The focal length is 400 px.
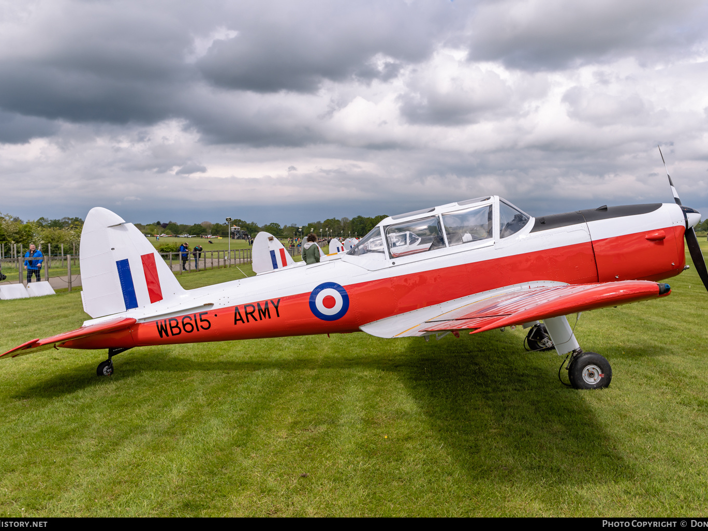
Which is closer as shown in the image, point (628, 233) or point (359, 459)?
point (359, 459)

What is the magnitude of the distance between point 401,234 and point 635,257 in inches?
121

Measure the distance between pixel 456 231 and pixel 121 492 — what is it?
430 cm

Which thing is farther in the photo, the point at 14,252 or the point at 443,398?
the point at 14,252

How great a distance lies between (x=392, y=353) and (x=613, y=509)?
13.5 ft

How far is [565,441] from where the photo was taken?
3.59m

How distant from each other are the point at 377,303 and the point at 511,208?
7.34 feet

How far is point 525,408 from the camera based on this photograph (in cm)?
429

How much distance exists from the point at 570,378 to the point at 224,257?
29.9 meters

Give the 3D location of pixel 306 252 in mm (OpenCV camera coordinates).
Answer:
(-1426, -392, 12129)

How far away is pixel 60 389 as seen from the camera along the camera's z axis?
5294mm

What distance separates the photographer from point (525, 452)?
11.3 ft

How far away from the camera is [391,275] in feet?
16.9

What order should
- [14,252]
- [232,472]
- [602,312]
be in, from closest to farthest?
1. [232,472]
2. [602,312]
3. [14,252]

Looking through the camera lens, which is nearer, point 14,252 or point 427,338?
point 427,338

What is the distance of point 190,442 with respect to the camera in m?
3.82

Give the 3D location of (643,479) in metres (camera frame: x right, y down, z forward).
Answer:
(2.24, 1.65, 3.04)

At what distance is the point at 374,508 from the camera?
284 centimetres

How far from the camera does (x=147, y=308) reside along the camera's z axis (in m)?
5.53

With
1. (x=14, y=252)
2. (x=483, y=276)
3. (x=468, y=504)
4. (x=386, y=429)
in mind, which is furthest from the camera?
(x=14, y=252)

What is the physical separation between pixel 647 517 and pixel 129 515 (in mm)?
3553

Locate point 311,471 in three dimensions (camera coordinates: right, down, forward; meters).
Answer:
(-0.35, 1.69, 3.30)

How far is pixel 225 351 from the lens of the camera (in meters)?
7.05
